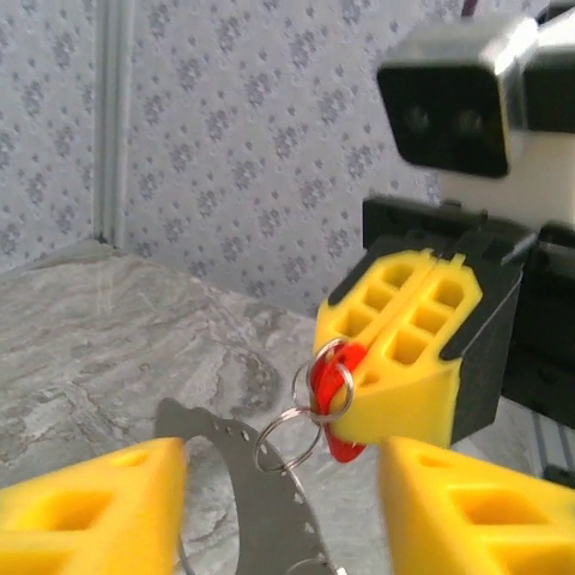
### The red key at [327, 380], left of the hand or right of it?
Right

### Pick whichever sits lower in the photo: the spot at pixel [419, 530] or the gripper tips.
The spot at pixel [419, 530]

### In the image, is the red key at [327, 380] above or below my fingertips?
Above

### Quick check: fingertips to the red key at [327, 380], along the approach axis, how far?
40 mm

